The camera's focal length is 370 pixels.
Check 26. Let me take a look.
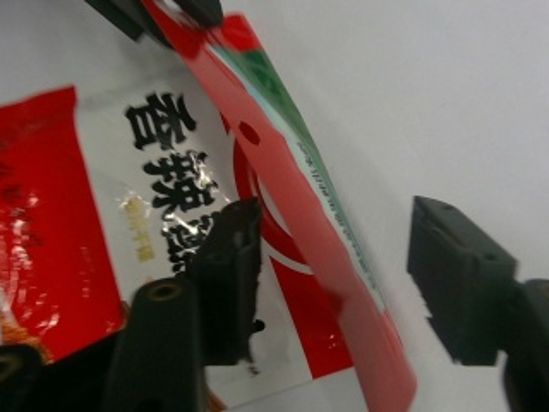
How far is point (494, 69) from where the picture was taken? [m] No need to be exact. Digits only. 0.15
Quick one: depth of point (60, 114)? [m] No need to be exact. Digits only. 0.17
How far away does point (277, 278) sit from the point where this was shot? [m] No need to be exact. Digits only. 0.15
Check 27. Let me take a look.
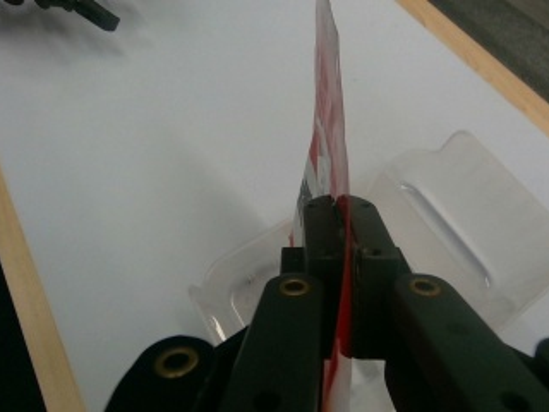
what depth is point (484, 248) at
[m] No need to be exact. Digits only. 0.32
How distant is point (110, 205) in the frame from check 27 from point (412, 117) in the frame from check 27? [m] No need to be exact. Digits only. 0.32
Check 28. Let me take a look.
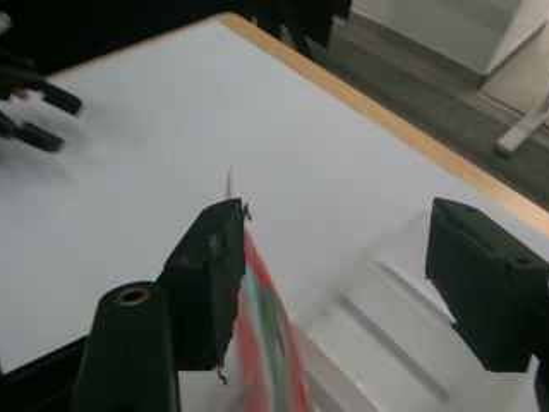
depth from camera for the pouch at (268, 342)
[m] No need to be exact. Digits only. 0.32
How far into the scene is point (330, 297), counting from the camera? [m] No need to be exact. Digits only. 0.36
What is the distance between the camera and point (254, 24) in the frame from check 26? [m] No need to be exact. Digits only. 0.17
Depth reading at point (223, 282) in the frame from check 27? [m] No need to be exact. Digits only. 0.33
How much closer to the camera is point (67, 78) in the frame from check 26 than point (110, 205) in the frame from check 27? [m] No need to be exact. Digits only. 0.19
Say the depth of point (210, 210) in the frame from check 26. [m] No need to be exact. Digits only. 0.15
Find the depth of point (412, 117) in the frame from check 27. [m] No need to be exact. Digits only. 0.40
